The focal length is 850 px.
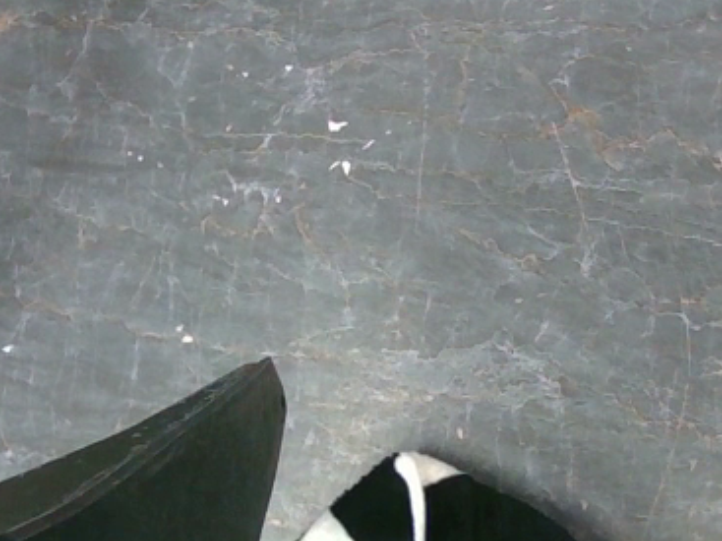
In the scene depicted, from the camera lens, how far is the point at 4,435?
0.524 meters

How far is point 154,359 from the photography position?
501 millimetres

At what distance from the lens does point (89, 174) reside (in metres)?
0.535

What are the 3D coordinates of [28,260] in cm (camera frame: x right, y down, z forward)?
(-18.7, -0.5, 53.8)

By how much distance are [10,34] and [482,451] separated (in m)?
0.385

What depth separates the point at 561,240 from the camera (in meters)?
0.437

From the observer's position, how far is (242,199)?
0.500 meters

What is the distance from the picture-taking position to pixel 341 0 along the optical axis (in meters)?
0.501

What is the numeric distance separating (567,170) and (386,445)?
174 mm

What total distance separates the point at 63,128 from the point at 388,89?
7.82 inches

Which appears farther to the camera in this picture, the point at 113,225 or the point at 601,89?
the point at 113,225

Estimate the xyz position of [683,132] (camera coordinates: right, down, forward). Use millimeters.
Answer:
(169, -73, 425)

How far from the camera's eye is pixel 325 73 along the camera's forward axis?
0.497 meters

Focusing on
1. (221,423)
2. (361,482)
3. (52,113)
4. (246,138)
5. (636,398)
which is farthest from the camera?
(52,113)

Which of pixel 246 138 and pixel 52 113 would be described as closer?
pixel 246 138

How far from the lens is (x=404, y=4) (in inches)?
19.22

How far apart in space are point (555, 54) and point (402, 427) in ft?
0.713

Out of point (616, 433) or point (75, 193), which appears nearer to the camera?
point (616, 433)

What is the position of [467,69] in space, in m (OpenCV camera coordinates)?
(0.060, -0.111, 0.470)

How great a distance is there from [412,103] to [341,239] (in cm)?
8.5

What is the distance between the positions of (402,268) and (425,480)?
11.6cm

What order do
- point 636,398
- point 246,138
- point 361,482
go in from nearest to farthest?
1. point 636,398
2. point 361,482
3. point 246,138

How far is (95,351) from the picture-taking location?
1.686 ft
